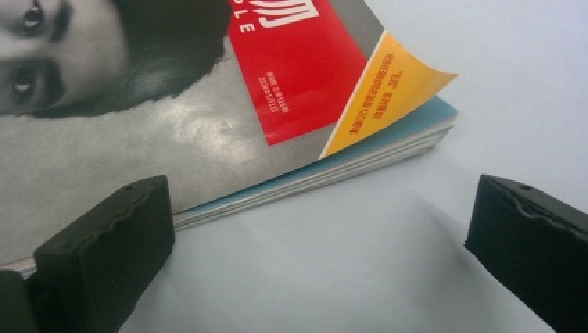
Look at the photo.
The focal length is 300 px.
Prompt: Quick one: depth of the tabletop at (x=388, y=271) (centimeters)? Tell me briefly.
Response: Estimated at 9.5 centimetres.

Prompt: Give the depth of the point at (x=229, y=307) relative to the camera. I need it in centimeters. Tell me briefly.
Response: About 9.0 centimetres.

Prompt: Looking at this photo, what's the depth of the point at (x=128, y=164) (centimeters)? Tell me briefly.
Response: About 10.4 centimetres from the camera.

Prompt: What's the camera depth reading for the point at (x=387, y=214) (centimeters)? Tell me briefly.
Response: About 10.3 centimetres.

